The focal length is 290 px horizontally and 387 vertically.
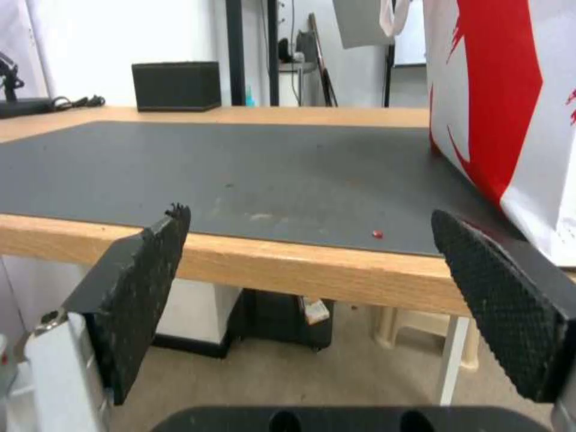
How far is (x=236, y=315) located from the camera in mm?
1289

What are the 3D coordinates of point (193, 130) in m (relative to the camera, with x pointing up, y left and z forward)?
(0.133, 0.199, 0.610)

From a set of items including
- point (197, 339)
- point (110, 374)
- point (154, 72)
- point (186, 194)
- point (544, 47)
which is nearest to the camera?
point (110, 374)

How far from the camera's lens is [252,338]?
1264mm

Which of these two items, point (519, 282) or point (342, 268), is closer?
point (519, 282)

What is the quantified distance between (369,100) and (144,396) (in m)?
2.71

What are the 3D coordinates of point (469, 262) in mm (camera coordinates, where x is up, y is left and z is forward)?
(-12, -64, 103)

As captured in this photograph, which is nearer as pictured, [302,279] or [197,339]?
[302,279]

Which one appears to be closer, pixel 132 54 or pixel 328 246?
pixel 328 246

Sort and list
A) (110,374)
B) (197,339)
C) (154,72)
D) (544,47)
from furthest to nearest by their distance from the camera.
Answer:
(197,339) > (154,72) > (544,47) > (110,374)

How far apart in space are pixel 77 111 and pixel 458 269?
43.08 inches

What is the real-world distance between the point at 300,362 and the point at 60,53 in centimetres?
118.1

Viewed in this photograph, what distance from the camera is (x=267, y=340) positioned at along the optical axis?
4.121 ft

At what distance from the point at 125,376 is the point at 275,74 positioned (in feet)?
5.16

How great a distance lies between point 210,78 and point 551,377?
33.99 inches

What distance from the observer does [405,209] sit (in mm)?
299

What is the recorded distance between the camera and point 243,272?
0.26 metres

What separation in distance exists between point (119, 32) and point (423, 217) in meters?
1.01

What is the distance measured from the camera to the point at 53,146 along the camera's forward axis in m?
0.53

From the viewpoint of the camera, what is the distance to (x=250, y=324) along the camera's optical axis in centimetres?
125.2

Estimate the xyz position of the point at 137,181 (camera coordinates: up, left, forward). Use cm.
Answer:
(3.3, 19.7, 37.8)

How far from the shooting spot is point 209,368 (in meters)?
1.16

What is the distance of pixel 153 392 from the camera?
1092 mm
